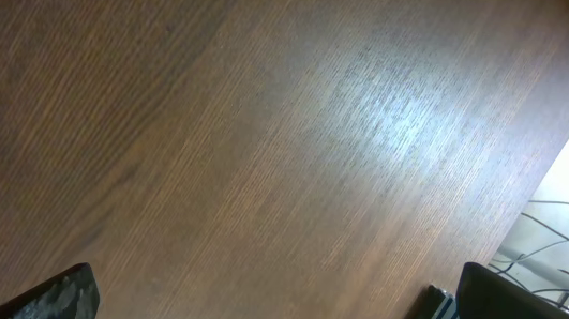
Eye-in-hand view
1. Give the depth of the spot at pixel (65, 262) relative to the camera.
around 245mm
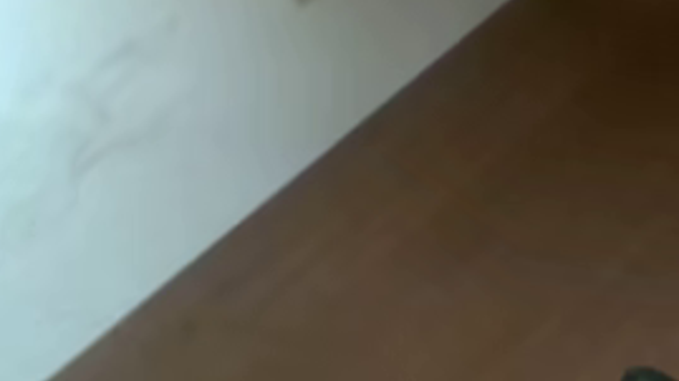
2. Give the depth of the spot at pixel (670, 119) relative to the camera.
around 595mm
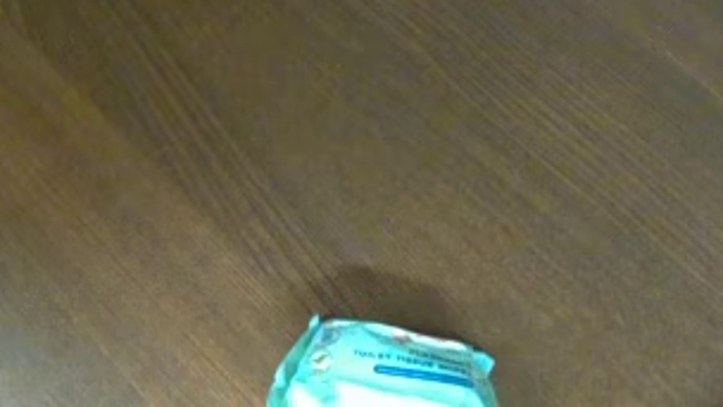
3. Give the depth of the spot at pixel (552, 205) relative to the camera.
around 484mm
